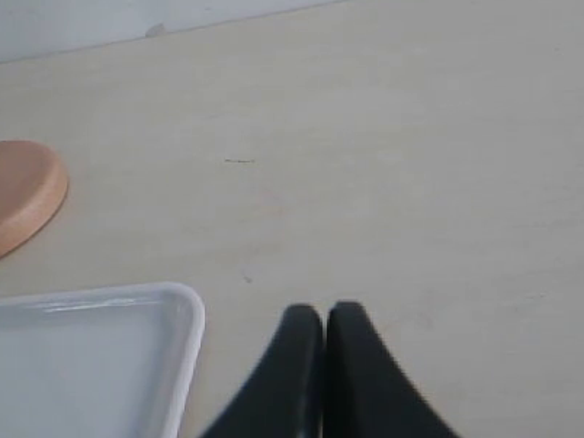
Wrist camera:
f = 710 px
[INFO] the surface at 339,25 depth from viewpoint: 0.631 m
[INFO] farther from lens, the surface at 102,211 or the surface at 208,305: the surface at 102,211
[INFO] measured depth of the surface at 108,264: 0.443 m
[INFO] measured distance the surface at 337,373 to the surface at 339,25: 0.571 m
